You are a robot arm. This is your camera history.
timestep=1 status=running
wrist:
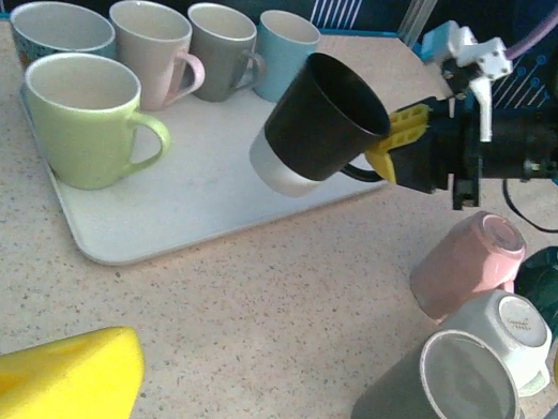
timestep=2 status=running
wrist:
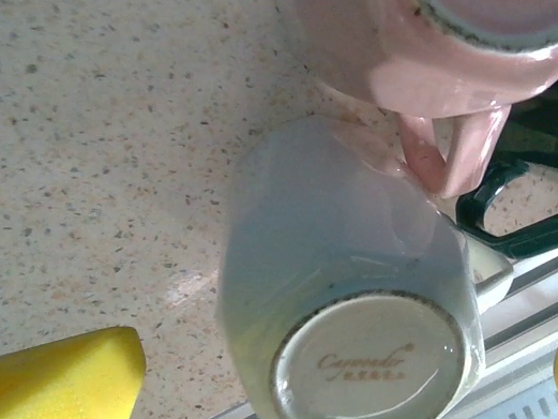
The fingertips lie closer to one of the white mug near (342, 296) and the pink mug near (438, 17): the white mug.
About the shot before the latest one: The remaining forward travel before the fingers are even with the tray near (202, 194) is 32.4 cm.
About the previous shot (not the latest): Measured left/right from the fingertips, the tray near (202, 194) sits 15.4 cm left.
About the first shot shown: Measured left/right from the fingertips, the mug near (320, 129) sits 2.1 cm left.
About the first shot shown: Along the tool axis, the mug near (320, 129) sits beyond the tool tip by 23.4 cm.
